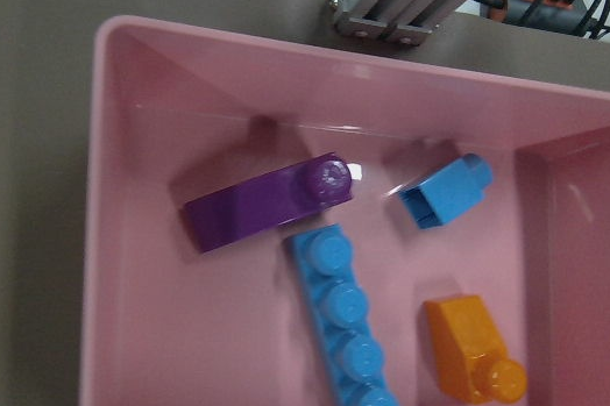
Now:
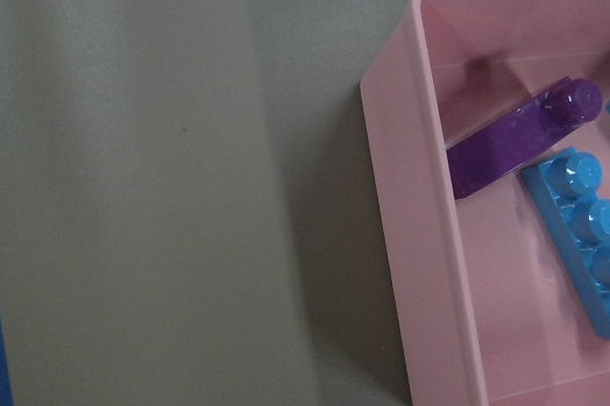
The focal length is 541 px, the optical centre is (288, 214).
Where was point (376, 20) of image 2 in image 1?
hidden
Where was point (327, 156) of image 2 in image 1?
[72, 184]
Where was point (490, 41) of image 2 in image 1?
[260, 100]
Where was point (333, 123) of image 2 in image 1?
[88, 152]
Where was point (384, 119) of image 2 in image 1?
[115, 155]
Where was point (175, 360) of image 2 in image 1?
out of view
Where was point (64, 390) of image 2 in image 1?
out of view
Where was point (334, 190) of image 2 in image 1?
[71, 220]
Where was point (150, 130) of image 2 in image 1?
out of view
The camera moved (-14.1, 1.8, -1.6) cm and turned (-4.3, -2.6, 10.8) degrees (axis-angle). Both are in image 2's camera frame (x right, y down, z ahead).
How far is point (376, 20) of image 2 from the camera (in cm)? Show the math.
Match in image 1: hidden, so can't triangulate
Depth by eye ≈ 35.5 cm
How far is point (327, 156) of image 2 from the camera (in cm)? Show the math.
Match in image 1: (72, 184)
Lens distortion: small
Corrected for the turn = (72, 184) rotated by (4.3, 2.6, -10.8) degrees = (93, 182)
Disparity in x = 93 - 327 = -234 px
Pixels from centre = 93 - 288 = -195 px
Depth = (focal length · move right - pixels from centre · move ahead) / disparity = (541 · (-14.1) - (-195) · (-1.6)) / (-234) = (-7628.1 - 312) / (-234) = -7940.1 / (-234) = 33.9 cm
